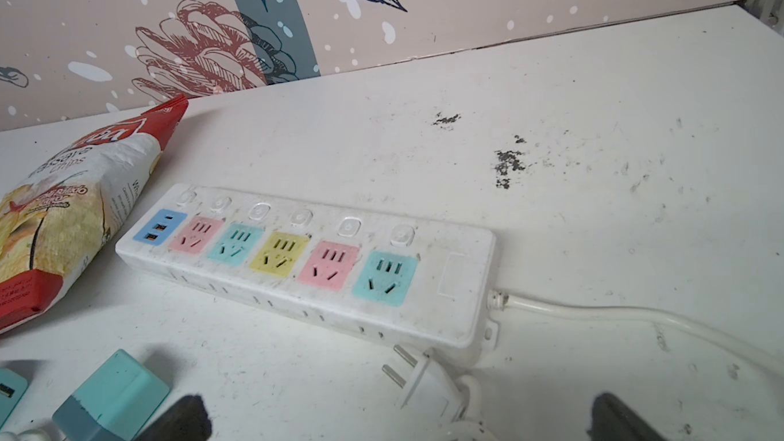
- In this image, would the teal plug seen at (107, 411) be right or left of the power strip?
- Left
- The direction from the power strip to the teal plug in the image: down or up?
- Down
